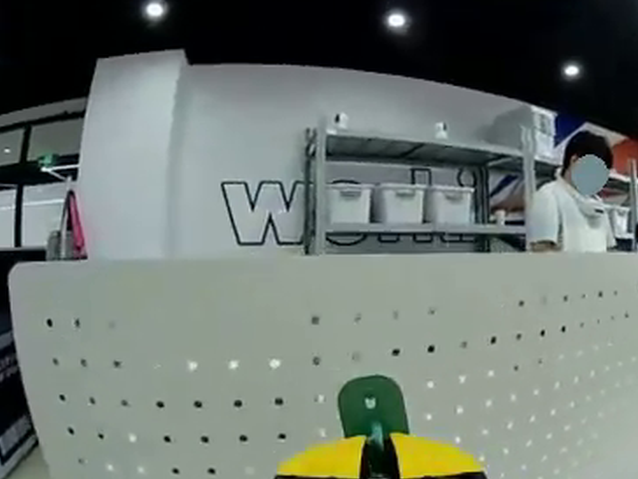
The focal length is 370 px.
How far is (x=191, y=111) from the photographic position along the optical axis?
2.55m

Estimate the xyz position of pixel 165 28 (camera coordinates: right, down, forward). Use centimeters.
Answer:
(-125.3, -164.4, 240.0)

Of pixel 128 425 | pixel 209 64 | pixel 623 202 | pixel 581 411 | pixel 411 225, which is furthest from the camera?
pixel 623 202

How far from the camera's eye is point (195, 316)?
0.21 metres

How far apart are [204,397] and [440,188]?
219.0cm

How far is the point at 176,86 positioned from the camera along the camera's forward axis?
2.28 m

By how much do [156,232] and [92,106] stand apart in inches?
42.55

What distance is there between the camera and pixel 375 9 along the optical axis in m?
2.39

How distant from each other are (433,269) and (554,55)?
353.2cm

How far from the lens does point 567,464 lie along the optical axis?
0.26m

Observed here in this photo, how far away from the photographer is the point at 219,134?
2.58 meters

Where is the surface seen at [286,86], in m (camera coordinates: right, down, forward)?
(-0.273, -1.165, 2.675)

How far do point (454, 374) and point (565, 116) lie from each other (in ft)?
13.61

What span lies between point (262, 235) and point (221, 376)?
2432 mm

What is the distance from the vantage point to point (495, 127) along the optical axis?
2.88 meters

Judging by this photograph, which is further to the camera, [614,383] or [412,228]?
[412,228]

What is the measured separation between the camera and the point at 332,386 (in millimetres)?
221

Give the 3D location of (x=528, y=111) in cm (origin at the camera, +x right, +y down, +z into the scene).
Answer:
(160.7, -104.5, 246.1)

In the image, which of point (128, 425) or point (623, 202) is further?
point (623, 202)

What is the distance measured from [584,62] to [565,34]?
504mm

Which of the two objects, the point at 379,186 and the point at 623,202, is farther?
the point at 623,202

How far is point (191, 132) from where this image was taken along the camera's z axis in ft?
8.34

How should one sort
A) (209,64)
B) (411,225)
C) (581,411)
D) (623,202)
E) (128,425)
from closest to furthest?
(128,425) < (581,411) < (411,225) < (209,64) < (623,202)
